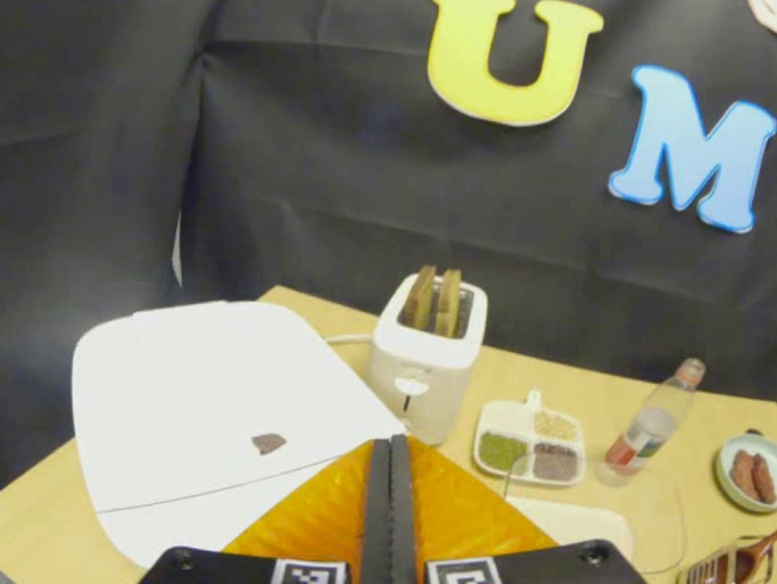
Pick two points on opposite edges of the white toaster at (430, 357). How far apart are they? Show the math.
True span ~ 13.5 cm
Opposite edges: (371, 337), (471, 371)
Span in pixels = sqrt((471 - 371)**2 + (371 - 337)**2) = 106 px
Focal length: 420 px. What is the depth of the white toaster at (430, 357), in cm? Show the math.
Depth = focal length * true span / span in pixels = 420 * 13.5 / 106 = 53.5 cm
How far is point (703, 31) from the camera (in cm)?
57.8
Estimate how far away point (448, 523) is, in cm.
9.4
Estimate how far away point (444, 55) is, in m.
0.76
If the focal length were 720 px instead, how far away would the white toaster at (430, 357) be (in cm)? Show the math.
Depth = focal length * true span / span in pixels = 720 * 13.5 / 106 = 91.7 cm
